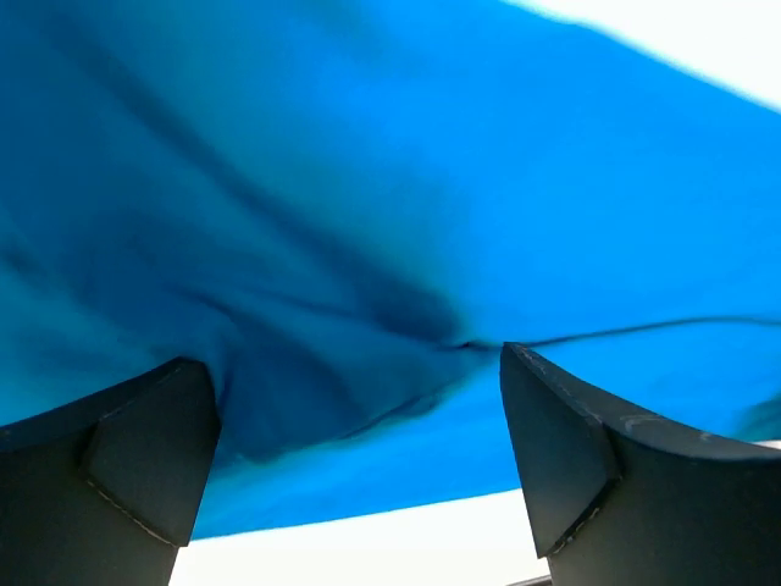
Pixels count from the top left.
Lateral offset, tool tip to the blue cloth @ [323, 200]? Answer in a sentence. The TCP must translate sideways to align with the blue cloth, by 1.2 centimetres to the left.
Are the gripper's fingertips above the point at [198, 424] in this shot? Yes.
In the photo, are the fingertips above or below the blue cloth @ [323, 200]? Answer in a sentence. In the photo, the fingertips are below the blue cloth @ [323, 200].
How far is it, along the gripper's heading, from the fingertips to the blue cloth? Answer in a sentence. Ignoring sideways offset, the blue cloth is ahead of the fingertips along the approach axis by 3.1 centimetres.
